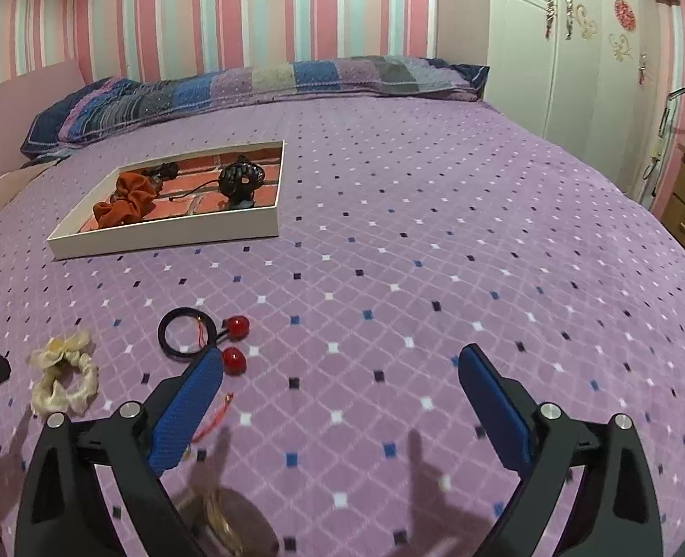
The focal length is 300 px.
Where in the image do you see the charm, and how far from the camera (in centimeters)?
(214,418), 15.3 centimeters

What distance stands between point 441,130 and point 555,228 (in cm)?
42.1

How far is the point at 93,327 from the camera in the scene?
19.5 cm

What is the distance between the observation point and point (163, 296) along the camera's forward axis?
0.23 metres

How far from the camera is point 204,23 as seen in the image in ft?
3.56

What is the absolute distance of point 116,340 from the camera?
0.19 m

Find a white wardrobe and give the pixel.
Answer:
[581, 53]

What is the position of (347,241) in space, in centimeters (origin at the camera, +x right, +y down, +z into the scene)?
(0.5, -3.5, 29.1)

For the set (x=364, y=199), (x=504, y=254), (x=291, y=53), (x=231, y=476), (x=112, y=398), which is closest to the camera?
(x=231, y=476)

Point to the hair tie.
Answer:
(187, 336)

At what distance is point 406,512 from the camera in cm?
11.4

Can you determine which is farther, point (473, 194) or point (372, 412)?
point (473, 194)

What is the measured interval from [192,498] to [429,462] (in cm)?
12.9

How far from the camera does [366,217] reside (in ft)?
1.07

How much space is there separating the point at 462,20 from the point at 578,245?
1.42 m

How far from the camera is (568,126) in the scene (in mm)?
1089

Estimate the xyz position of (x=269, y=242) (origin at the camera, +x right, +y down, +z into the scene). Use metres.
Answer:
(-0.073, -0.035, 0.293)

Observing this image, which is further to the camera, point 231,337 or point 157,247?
point 157,247

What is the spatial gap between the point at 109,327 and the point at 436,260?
0.29 m

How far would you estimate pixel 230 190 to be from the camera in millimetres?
343
